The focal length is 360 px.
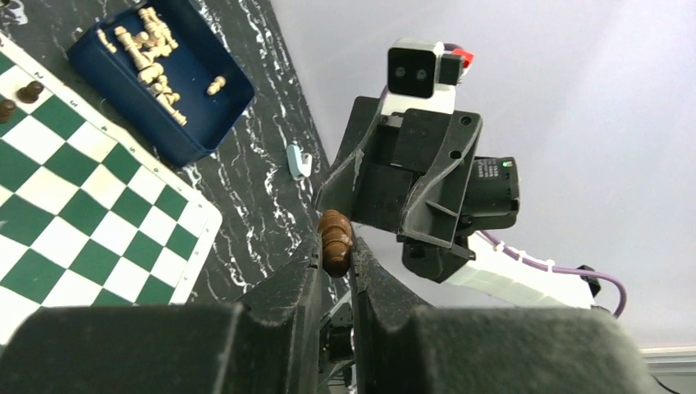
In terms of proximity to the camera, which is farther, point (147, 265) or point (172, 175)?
point (172, 175)

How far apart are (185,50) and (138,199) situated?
26.0 cm

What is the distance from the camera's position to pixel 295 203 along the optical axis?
2.249 ft

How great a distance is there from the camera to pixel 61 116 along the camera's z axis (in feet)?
1.211

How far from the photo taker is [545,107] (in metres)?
0.673

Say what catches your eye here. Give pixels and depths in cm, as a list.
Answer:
- blue tray (160, 78): 47.7 cm

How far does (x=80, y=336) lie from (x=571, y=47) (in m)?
0.802

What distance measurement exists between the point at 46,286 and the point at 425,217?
342 millimetres

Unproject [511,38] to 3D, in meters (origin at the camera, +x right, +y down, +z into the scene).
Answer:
(0.323, -0.308, 0.668)

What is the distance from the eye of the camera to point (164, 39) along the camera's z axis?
1.637 ft

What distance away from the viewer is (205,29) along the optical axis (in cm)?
53.1

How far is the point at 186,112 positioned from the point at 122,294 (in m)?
0.266

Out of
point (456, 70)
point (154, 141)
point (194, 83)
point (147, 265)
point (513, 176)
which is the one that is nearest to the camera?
point (456, 70)

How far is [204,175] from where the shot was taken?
51.6cm

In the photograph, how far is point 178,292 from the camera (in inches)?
16.85

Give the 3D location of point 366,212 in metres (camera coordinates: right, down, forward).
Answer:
(0.020, 0.009, 0.282)

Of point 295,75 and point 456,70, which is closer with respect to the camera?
point 456,70

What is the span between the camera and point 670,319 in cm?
67.8
